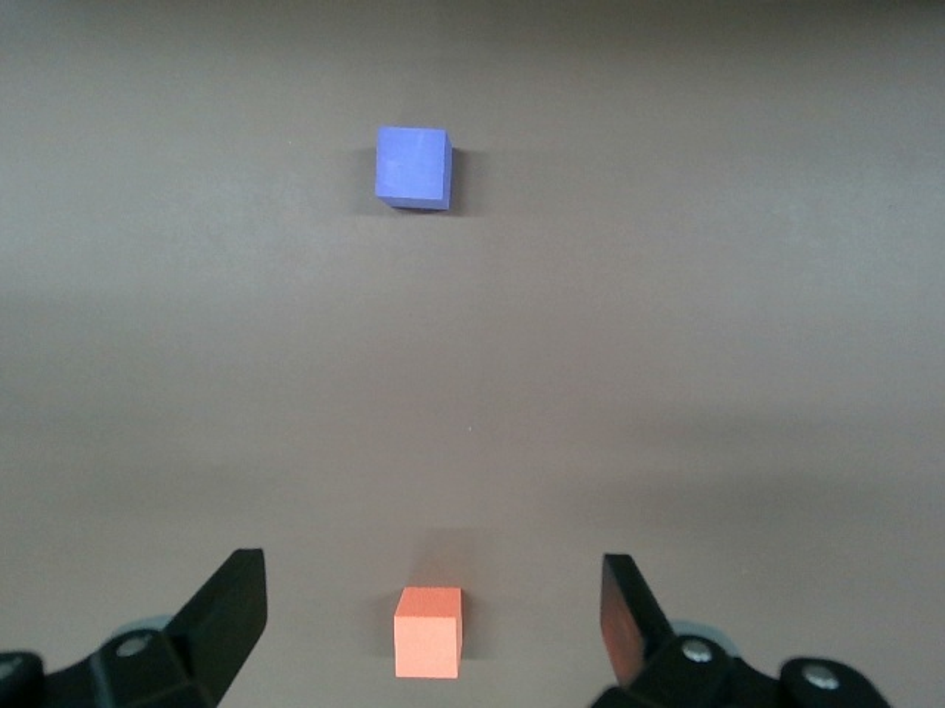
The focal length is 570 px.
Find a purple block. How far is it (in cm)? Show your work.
Location: (412, 165)
Endpoints: (375, 168), (452, 168)
Size in the image = 452 − 375 = 77 px
Actual size ≈ 6.7 cm
Distance from the camera = focal length × actual size / size in the image = 570 × 6.7 / 77 = 49.6 cm
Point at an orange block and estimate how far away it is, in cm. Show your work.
Location: (428, 632)
Endpoints: (393, 632), (462, 632)
Size in the image = 462 − 393 = 69 px
Actual size ≈ 6.7 cm
Distance from the camera = focal length × actual size / size in the image = 570 × 6.7 / 69 = 55.3 cm
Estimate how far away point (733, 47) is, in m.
0.53
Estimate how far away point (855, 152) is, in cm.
53.0
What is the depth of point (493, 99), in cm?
54.1
